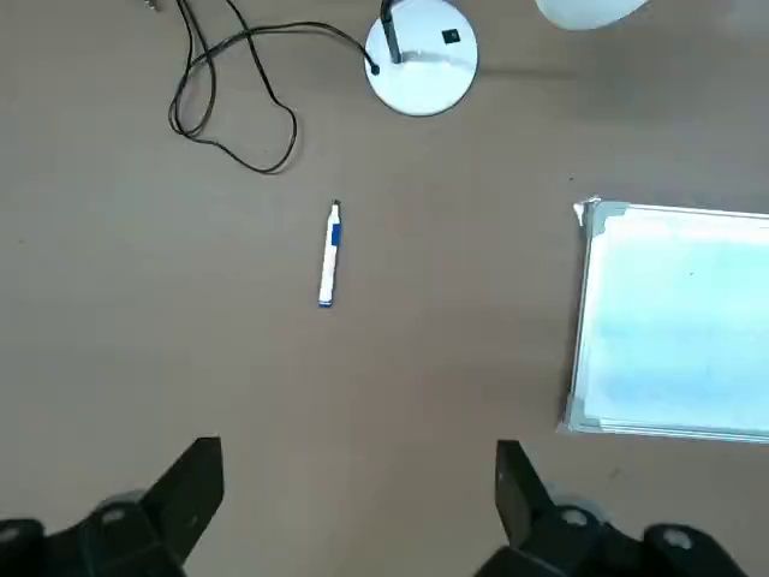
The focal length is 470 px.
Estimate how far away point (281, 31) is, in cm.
57.7
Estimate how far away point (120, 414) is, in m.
0.618
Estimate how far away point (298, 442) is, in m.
0.618
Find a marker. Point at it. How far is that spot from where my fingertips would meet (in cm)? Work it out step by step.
Where the fingertips would meet: pixel (361, 446), depth ≈ 15.6 cm
Marker: pixel (334, 221), depth ≈ 59.0 cm
Forward = object depth - fingertip depth = 59.0 - 15.6 = 43.4 cm
Right of the fingertips ≈ -5.7 cm
Down from the fingertips ≈ -14.3 cm
Straight-line distance = sqrt(forward^2 + right^2 + down^2) = sqrt(43.4^2 + (-5.7)^2 + (-14.3)^2) = 46.0 cm
